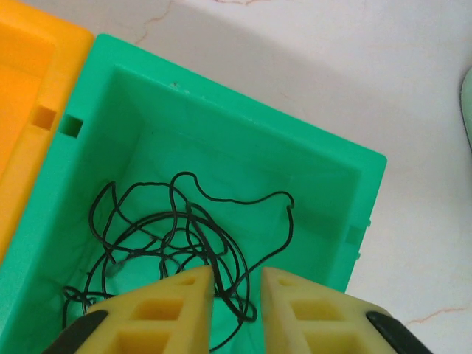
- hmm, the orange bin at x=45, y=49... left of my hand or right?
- Left
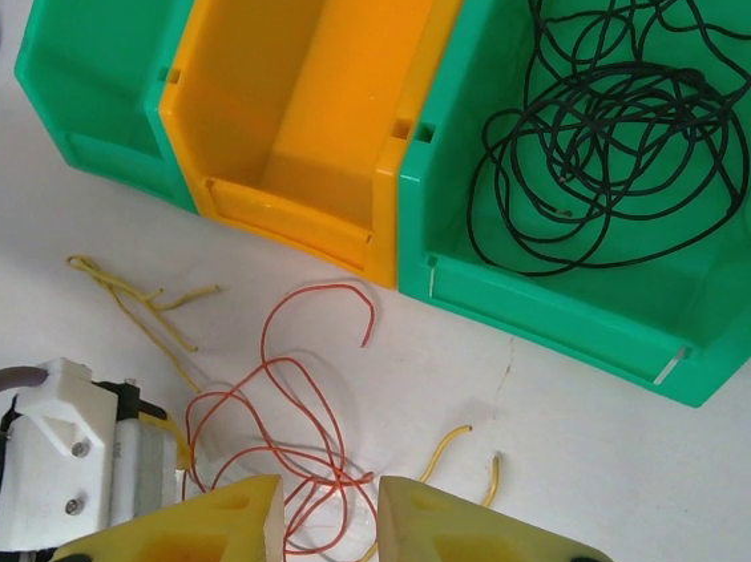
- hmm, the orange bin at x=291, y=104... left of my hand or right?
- Left
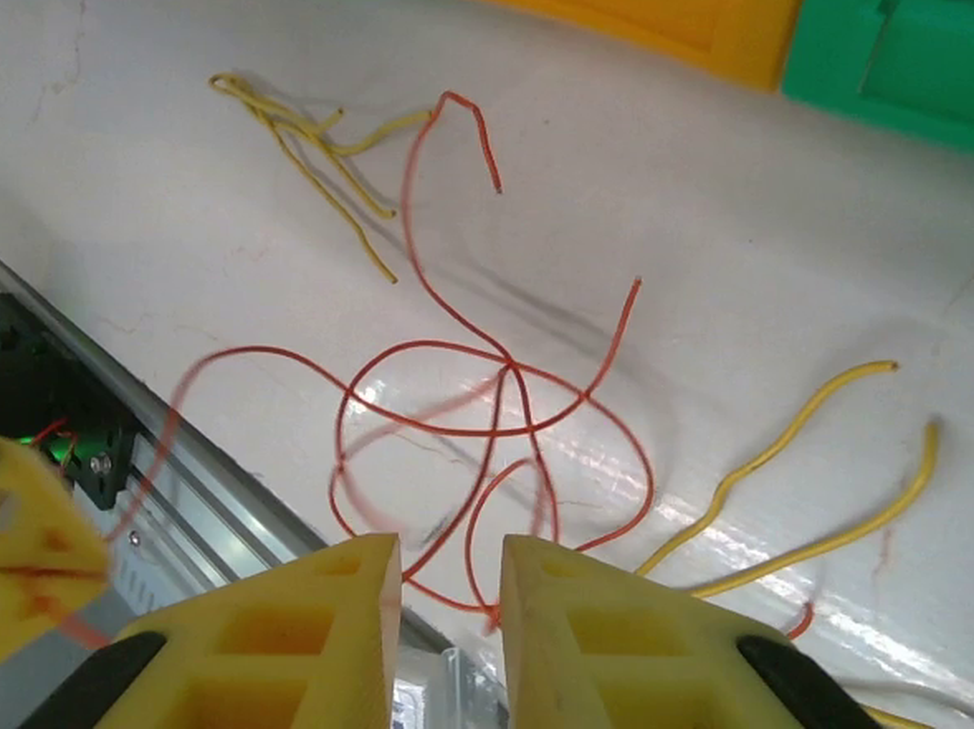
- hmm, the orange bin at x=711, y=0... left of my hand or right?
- Right
